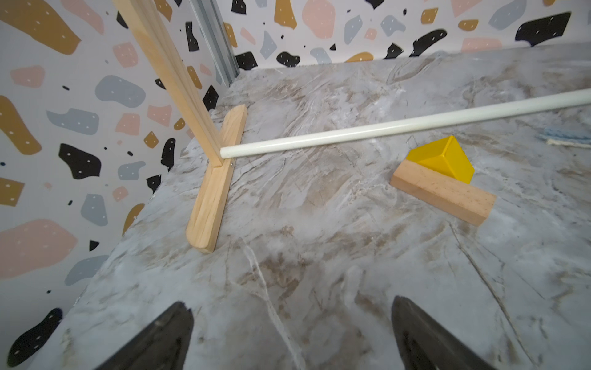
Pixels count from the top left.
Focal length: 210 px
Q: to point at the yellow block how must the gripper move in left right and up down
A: 13.0 cm right, 3.4 cm up.
